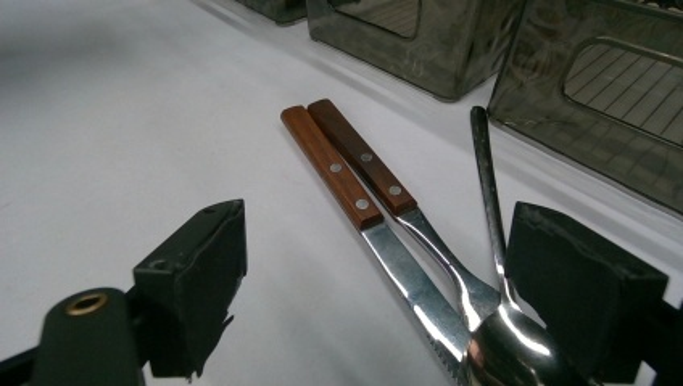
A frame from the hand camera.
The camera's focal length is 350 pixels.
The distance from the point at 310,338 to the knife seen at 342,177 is 8 centimeters.
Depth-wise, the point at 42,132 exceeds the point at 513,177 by 4 centimeters.
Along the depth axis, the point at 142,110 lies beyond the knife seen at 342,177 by 6 centimeters.
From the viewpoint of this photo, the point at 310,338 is 13 centimeters away.
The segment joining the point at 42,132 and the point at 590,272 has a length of 29 centimeters.
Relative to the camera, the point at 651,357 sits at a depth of 6 centimeters.
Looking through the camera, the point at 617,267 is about 6 centimeters away.
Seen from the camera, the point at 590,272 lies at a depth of 7 centimeters.
